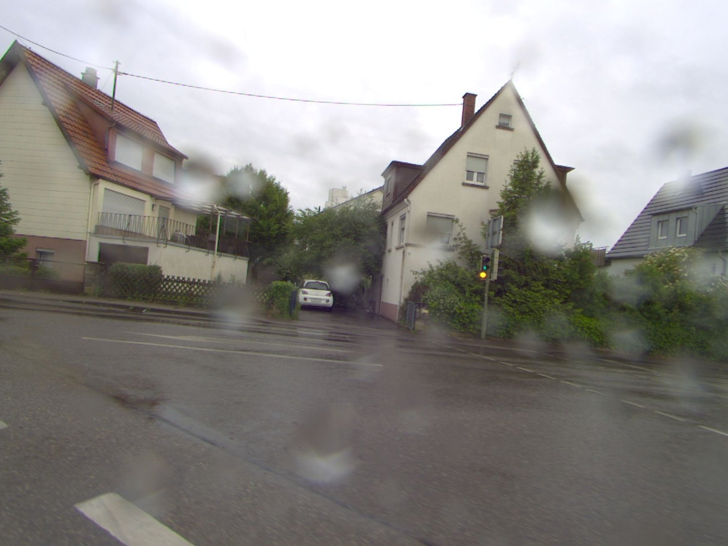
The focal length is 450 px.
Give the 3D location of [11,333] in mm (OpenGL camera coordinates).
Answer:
(-5846, -974, -7692)

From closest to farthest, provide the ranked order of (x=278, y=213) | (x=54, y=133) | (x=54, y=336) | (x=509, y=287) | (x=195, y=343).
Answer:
1. (x=54, y=336)
2. (x=195, y=343)
3. (x=509, y=287)
4. (x=54, y=133)
5. (x=278, y=213)

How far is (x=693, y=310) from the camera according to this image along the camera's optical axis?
59.5ft

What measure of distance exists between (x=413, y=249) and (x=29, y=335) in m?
14.3

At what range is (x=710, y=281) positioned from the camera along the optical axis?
20.6m

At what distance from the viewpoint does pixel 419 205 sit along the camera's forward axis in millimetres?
19615

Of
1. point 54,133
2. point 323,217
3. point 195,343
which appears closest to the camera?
point 195,343

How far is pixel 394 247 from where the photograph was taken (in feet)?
73.1

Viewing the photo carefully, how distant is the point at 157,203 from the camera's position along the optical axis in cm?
2174

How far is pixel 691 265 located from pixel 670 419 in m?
17.2

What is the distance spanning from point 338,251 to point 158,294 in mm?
9472

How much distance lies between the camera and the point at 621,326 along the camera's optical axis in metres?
17.6

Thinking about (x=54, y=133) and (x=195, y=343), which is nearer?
(x=195, y=343)

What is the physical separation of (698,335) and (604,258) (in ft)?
45.3

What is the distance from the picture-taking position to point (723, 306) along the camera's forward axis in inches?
707

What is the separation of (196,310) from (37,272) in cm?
619

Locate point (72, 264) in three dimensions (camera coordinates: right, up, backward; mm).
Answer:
(-9406, 264, -14935)

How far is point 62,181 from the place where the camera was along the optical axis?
18.6 m

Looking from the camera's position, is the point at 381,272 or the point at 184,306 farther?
the point at 381,272

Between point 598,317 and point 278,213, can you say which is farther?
point 278,213

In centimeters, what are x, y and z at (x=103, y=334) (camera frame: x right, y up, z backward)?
(-486, -110, -858)

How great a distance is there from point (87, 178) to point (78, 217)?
152 centimetres

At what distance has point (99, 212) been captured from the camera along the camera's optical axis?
1847cm
